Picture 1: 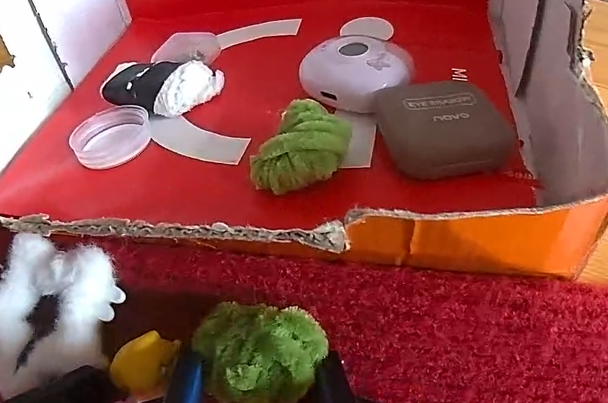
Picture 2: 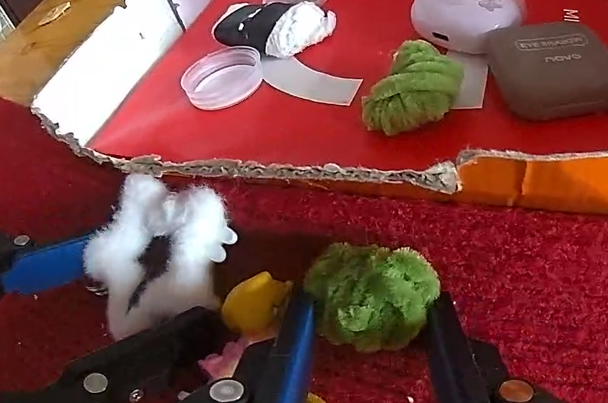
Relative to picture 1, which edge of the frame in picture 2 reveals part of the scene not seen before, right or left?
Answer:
left
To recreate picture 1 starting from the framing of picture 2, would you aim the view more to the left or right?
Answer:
right
